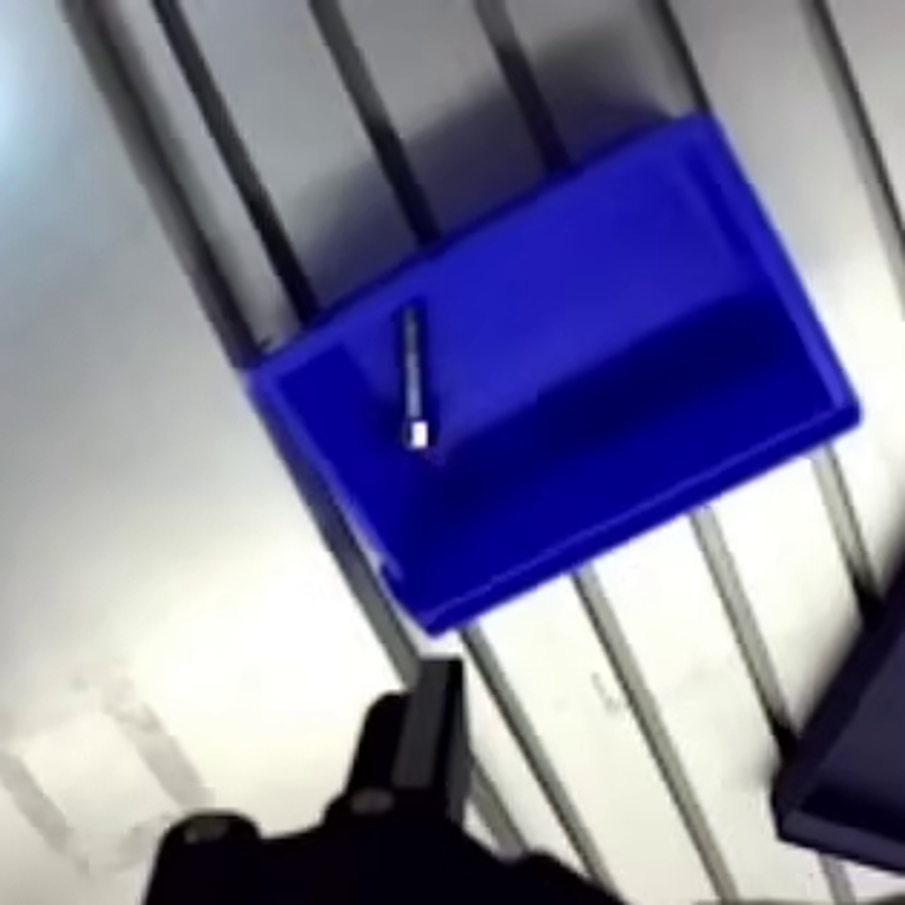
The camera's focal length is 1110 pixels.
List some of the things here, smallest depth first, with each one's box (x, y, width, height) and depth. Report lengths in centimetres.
- blue plastic tray: [247, 115, 612, 517]; 37.8 cm
- small metal part: [399, 305, 35, 146]; 38.2 cm

